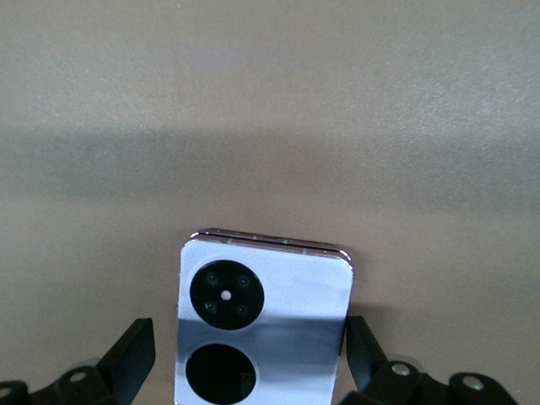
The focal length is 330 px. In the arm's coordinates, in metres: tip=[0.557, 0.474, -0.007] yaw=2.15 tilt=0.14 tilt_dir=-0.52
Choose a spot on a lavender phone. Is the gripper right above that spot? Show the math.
Lavender phone: pixel (263, 325)
Going straight down, the gripper lands at: (250, 322)
Gap right in the image ≈ 0.010 m
Gap up in the image ≈ 0.011 m
Image right, in the arm's axes = (cos(yaw), sin(yaw)) = (cos(2.15), sin(2.15)) = (-0.547, 0.837)
Image up, in the arm's axes = (-sin(yaw), cos(yaw)) = (-0.837, -0.547)
Move = gap right · image right + gap up · image up = 0.010 · (-0.547, 0.837) + 0.011 · (-0.837, -0.547) = (-0.015, 0.002) m
Target = tip + move = (0.557, 0.474) + (-0.015, 0.002) = (0.542, 0.476) m
Length of the move = √((-0.015)² + 0.002²) = 0.015 m
Lined up (within 0.02 m)? 0.015 < 0.02, so yes
